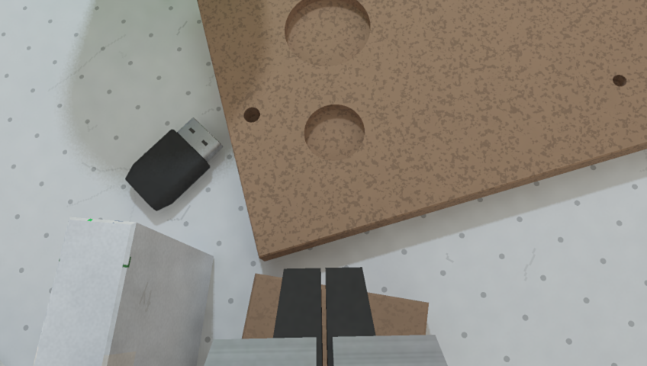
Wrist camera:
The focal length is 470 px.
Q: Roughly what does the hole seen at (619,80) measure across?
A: About 5 millimetres
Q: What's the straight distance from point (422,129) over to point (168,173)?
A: About 97 millimetres
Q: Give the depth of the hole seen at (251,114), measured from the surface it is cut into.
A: About 7 millimetres
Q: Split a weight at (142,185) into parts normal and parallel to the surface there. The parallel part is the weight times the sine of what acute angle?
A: About 7°
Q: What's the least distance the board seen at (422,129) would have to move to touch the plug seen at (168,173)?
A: About 5 millimetres
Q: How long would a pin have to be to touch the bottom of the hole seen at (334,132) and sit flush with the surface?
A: About 5 millimetres
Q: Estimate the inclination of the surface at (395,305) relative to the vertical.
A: About 90°
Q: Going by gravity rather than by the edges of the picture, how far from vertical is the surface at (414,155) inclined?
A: About 90°
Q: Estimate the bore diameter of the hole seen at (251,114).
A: About 6 millimetres
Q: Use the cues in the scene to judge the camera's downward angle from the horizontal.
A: About 73°
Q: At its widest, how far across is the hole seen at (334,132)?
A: About 23 millimetres
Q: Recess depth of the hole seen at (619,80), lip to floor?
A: About 4 millimetres
